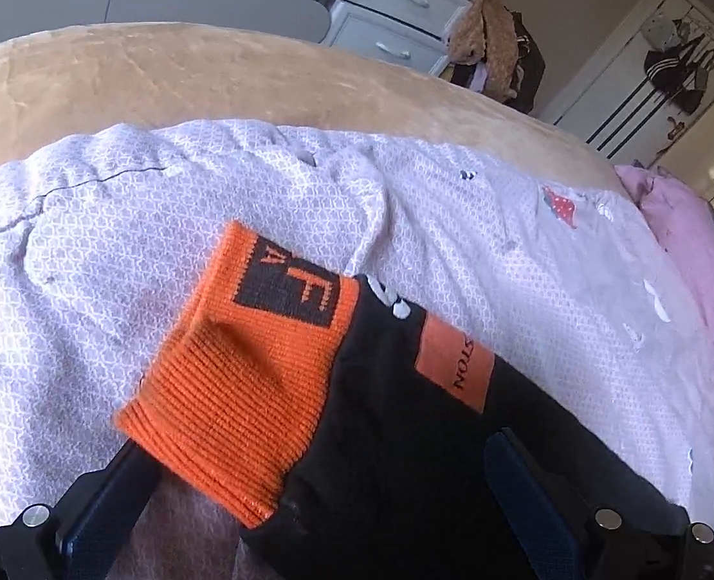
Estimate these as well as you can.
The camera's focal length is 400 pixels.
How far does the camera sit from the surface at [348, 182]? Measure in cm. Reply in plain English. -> In this image, the depth of the surface at [348, 182] is roughly 17.6cm.
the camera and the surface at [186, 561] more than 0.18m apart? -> no
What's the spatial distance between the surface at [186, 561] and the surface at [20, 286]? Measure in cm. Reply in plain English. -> A straight line from the surface at [186, 561] to the surface at [20, 286] would be 9.6cm long.
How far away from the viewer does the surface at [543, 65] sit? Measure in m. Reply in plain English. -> The z-distance from the camera to the surface at [543, 65] is 1.773m.
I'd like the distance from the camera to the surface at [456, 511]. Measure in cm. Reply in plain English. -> The distance between the lens and the surface at [456, 511] is 12.0cm.
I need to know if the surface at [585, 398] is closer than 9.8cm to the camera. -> no
